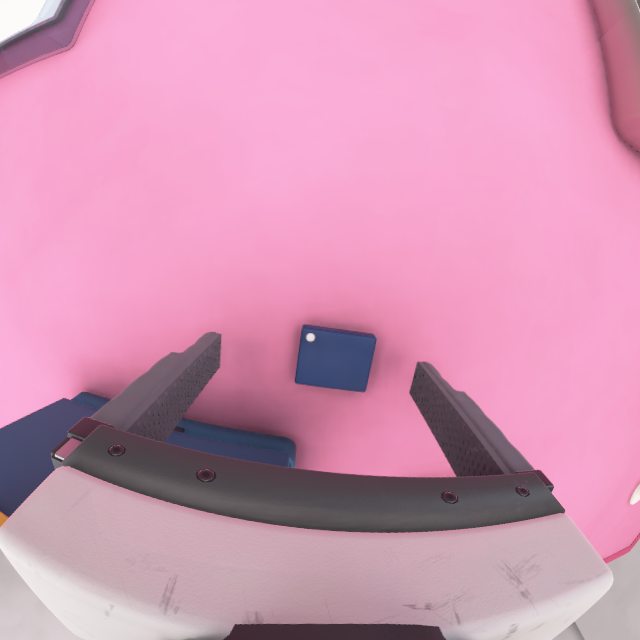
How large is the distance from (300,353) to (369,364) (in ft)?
0.17

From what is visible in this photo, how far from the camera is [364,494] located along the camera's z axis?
0.07 meters

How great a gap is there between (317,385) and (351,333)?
46 millimetres

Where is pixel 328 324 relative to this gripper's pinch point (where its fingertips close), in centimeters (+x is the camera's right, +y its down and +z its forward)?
(0.7, -2.6, 3.0)

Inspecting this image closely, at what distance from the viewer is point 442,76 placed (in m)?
0.19

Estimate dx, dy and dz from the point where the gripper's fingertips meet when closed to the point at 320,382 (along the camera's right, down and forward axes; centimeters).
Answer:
(0.1, 1.6, 2.6)

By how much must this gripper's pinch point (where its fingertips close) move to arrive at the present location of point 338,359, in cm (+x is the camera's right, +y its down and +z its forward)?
(1.4, -0.1, 2.2)

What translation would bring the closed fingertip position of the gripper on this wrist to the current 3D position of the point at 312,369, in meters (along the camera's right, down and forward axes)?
(-0.004, 0.006, 0.023)

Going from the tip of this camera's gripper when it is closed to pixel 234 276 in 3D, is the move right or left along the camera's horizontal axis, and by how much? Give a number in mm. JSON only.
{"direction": "left", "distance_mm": 61}

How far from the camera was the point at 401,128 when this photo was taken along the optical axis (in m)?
0.20

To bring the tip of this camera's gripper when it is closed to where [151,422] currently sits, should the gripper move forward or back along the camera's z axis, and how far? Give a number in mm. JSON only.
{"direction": "back", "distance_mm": 101}

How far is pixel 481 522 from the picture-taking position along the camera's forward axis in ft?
0.19

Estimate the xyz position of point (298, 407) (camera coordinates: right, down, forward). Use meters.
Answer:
(-0.017, 0.071, 0.252)

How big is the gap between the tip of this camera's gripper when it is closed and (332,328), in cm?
3.6

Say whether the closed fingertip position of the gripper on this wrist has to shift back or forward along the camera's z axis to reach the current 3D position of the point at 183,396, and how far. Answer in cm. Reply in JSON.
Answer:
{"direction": "back", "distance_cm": 6.7}

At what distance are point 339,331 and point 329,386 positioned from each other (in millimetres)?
42

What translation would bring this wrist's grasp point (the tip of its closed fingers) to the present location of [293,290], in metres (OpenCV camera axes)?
(-0.018, -0.051, 0.024)

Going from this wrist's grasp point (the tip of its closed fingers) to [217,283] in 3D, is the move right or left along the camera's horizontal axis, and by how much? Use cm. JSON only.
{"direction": "left", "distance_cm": 7.5}

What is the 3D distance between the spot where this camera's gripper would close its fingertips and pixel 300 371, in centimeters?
2.8

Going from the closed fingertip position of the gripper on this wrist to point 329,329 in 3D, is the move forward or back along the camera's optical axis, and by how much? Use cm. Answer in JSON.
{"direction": "forward", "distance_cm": 2.1}
